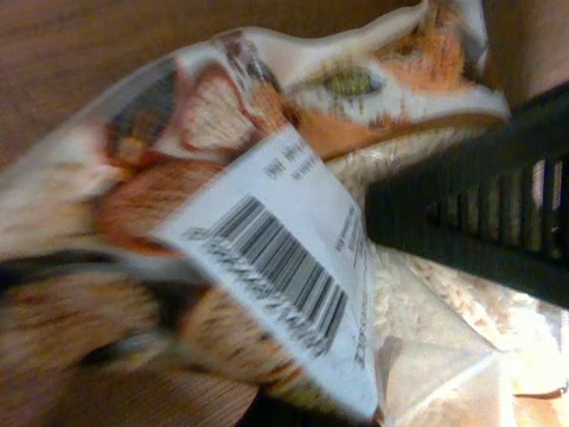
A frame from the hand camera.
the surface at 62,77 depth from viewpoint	0.092 metres
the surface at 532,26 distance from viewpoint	0.147 metres
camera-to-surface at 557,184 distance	0.080 metres
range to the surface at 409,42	0.097 metres
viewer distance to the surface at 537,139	0.079 metres
